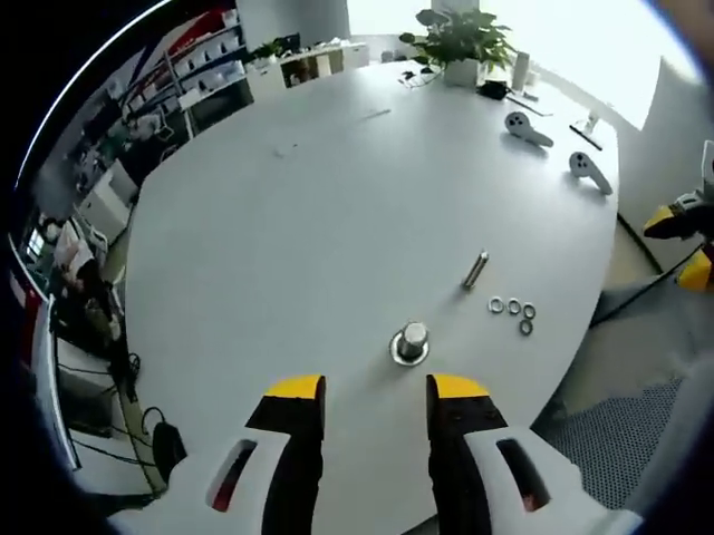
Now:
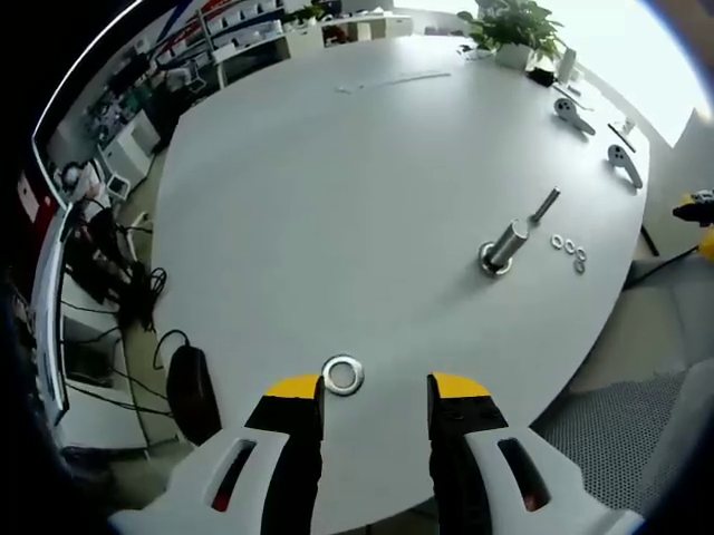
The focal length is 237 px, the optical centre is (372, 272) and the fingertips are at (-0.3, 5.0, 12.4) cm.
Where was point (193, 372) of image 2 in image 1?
[171, 445]
